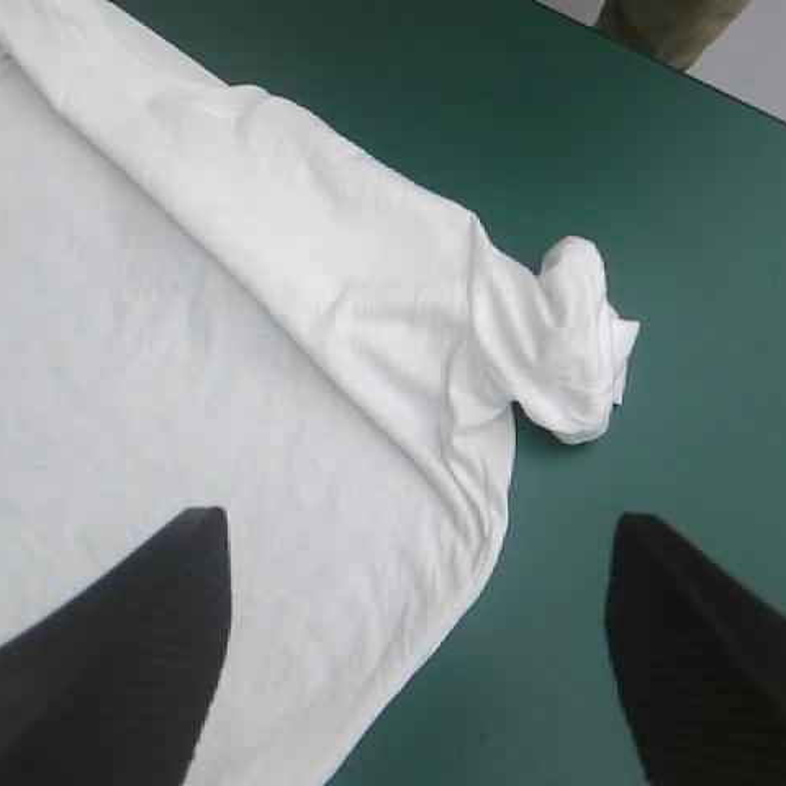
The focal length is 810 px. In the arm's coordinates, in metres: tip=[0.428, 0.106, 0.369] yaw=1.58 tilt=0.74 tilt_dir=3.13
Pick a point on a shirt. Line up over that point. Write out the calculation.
Shirt: at (138, 295)
Where the gripper would land: (396, 643)
Gap right in the image ≈ -0.147 m
Gap up in the image ≈ 0.178 m
Image right, in the arm's axes = (cos(yaw), sin(yaw)) = (cos(1.58), sin(1.58)) = (-0.009, 1.000)
Image up, in the arm's axes = (-sin(yaw), cos(yaw)) = (-1.000, -0.009)
Move = gap right × image right + gap up × image up = -0.147 × (-0.009, 1.000) + 0.178 × (-1.000, -0.009) = (-0.177, -0.149) m
New position = tip + move = (0.428, 0.106) + (-0.177, -0.149) = (0.251, -0.043) m
Distance to move = √((-0.177)² + (-0.149)²) = 0.231 m
Lined up before the move (within 0.02 m)? 0.231 ≥ 0.02, so no
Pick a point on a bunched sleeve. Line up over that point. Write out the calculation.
Bunched sleeve: at (577, 352)
Where the gripper would land: (396, 643)
Gap right in the image ≈ 0.087 m
Gap up in the image ≈ 0.138 m
Image right, in the arm's axes = (cos(yaw), sin(yaw)) = (cos(1.58), sin(1.58)) = (-0.009, 1.000)
Image up, in the arm's axes = (-sin(yaw), cos(yaw)) = (-1.000, -0.009)
Move = gap right × image right + gap up × image up = 0.087 × (-0.009, 1.000) + 0.138 × (-1.000, -0.009) = (-0.139, 0.086) m
New position = tip + move = (0.428, 0.106) + (-0.139, 0.086) = (0.289, 0.192) m
Distance to move = √((-0.139)² + 0.086²) = 0.163 m
Lined up before the move (within 0.02 m)? 0.163 ≥ 0.02, so no
